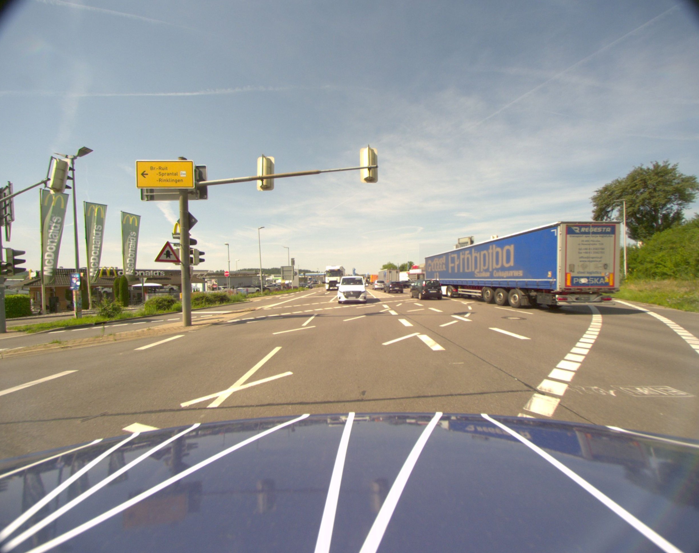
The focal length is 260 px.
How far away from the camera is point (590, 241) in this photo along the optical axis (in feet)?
32.4

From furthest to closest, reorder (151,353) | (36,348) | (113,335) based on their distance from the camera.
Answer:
(113,335)
(36,348)
(151,353)

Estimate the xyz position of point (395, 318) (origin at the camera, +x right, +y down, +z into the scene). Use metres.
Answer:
(2.01, 1.81, 11.07)

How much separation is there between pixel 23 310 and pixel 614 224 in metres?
34.3

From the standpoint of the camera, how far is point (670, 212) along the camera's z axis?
114ft

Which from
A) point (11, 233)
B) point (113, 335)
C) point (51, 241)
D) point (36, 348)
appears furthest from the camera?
point (51, 241)

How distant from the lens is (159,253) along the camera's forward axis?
8879 mm

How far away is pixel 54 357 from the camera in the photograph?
689cm

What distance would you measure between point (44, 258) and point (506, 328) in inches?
1151

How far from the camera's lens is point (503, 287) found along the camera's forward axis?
47.3 feet

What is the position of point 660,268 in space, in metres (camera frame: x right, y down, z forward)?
(26.65, -0.65, 21.79)

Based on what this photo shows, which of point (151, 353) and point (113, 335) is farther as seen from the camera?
point (113, 335)

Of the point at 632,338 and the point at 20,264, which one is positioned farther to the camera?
the point at 20,264

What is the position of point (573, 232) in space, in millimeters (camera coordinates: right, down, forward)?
(8682, -1692, 9934)

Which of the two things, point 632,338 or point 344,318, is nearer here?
point 632,338

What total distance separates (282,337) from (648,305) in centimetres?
1986

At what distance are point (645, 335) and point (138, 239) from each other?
115 feet

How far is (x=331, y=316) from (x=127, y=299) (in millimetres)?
20407

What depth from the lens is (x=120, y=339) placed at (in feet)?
27.7

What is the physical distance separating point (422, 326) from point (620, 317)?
9.08 metres

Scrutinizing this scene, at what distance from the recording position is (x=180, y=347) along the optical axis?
7281 millimetres

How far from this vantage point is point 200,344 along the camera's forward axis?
24.4 ft

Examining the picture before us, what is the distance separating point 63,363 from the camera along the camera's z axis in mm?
6257
